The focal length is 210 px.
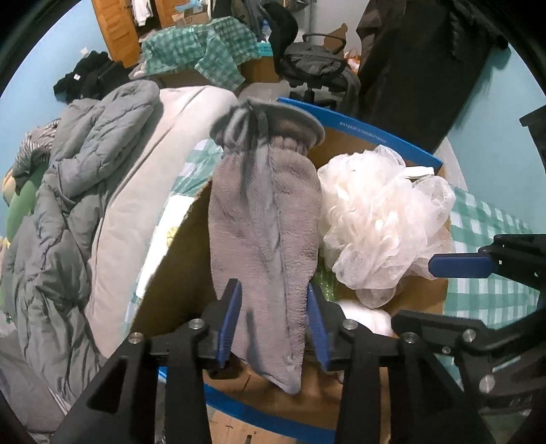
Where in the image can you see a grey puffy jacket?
[68, 191]

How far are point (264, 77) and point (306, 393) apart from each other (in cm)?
212.7

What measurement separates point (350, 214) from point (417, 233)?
6.2cm

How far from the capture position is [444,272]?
0.374 ft

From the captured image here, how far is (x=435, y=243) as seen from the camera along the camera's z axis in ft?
0.460

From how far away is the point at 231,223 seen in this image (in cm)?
14.2

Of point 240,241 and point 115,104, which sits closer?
point 240,241

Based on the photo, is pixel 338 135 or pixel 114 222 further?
pixel 114 222

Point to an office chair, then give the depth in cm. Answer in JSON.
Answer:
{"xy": [314, 65], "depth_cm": 81.3}

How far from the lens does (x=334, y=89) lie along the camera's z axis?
35.45 inches

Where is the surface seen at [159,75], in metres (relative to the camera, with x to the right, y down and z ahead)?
(-0.873, -1.208, 1.128)

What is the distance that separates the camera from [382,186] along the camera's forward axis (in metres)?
0.156

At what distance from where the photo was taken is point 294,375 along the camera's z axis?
112mm

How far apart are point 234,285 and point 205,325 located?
37 millimetres

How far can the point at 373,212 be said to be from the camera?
0.158 metres

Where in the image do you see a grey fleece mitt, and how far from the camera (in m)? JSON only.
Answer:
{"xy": [264, 225], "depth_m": 0.127}

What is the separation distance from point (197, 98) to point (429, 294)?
3.523 ft

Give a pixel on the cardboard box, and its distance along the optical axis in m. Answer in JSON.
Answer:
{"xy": [375, 137], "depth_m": 0.205}

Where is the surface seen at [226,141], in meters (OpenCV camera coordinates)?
(-0.028, -0.054, 0.118)

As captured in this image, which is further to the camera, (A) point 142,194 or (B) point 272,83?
(B) point 272,83

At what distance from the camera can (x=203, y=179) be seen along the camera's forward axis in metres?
0.303
